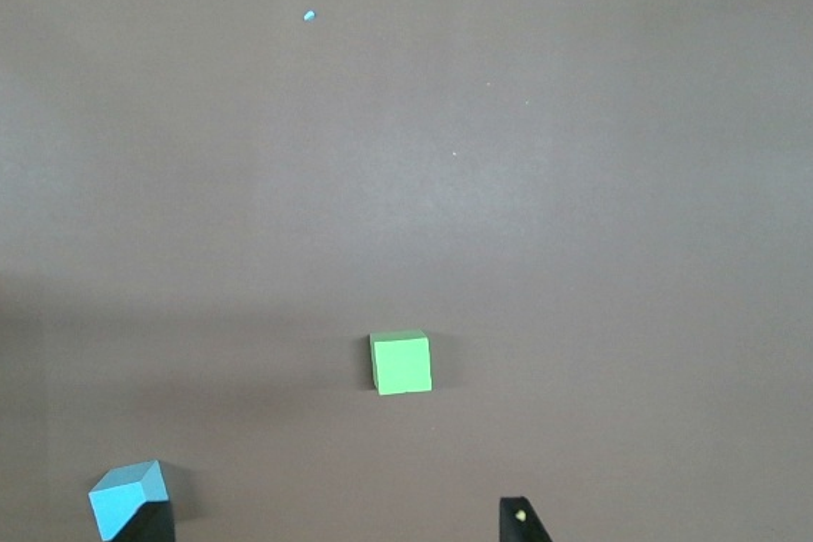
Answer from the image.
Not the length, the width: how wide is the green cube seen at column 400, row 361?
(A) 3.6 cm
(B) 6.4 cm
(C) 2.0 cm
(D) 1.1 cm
(B) 6.4 cm
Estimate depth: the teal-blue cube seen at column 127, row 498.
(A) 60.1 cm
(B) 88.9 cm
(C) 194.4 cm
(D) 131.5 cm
(A) 60.1 cm
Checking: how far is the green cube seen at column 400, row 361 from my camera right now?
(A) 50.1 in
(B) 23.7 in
(B) 23.7 in
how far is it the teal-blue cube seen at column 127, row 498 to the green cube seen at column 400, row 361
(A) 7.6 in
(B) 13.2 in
(B) 13.2 in
